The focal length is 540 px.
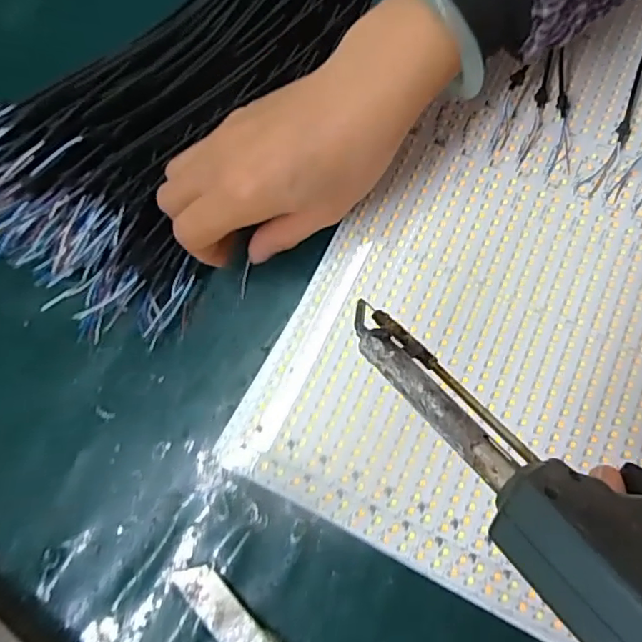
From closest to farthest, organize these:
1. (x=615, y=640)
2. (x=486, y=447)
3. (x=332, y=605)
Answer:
(x=615, y=640)
(x=486, y=447)
(x=332, y=605)

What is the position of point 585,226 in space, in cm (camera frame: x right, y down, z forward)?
(15.1, -5.4, 28.0)

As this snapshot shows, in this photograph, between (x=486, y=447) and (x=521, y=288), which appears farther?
(x=521, y=288)

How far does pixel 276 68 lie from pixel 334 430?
0.727 feet

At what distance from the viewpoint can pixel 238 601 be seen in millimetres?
312

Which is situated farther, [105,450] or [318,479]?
[105,450]

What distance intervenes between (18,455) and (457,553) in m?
0.246

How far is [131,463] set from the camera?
339 millimetres

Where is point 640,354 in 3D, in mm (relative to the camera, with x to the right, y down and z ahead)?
(173, 19, 266)

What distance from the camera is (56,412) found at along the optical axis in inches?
13.79

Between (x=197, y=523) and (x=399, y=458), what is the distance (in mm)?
119

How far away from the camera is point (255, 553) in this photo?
319mm

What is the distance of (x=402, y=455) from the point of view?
281 millimetres

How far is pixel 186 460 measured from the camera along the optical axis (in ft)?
1.090

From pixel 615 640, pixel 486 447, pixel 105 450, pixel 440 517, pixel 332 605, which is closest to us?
pixel 615 640

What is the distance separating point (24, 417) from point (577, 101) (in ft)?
1.212

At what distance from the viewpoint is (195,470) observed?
331mm

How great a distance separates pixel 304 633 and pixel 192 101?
0.296 m

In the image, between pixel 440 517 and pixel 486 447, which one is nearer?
pixel 486 447

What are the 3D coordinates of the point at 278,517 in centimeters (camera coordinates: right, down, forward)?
(-1.8, 10.5, 32.4)

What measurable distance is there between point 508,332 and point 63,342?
0.255 meters

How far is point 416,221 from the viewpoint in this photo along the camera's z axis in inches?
11.78

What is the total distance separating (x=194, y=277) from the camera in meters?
0.341
